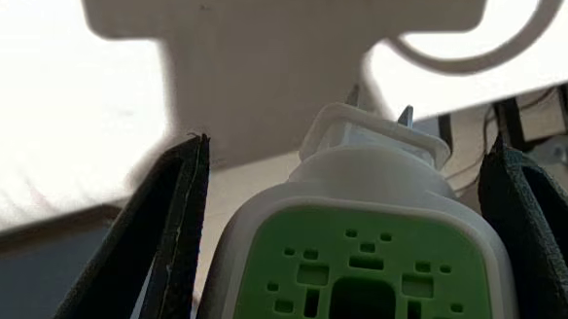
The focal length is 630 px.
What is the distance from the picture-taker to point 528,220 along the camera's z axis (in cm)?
9.4

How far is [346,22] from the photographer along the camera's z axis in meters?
0.21

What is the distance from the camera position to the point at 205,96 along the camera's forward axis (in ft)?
0.74

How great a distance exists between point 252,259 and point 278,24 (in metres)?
0.14

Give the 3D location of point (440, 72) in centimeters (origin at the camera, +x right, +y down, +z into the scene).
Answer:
(5.5, -3.1, 22.6)

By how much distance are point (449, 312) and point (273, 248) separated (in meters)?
0.02

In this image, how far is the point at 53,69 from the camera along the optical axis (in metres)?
0.21

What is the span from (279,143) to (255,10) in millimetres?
58

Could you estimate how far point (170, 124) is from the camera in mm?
231

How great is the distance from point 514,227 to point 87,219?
209 millimetres

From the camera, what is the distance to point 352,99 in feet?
0.76

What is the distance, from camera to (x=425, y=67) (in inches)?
8.81

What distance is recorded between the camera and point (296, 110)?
0.763ft

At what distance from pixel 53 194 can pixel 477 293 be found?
0.680 feet

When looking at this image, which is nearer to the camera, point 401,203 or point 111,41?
point 401,203

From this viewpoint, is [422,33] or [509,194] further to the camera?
[422,33]

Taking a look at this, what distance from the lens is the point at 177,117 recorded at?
0.23m

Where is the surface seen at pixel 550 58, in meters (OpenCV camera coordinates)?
(0.095, -0.036, 0.227)

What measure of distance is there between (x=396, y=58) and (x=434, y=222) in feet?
0.46

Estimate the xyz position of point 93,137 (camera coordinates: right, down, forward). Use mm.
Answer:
(-70, -8, 235)
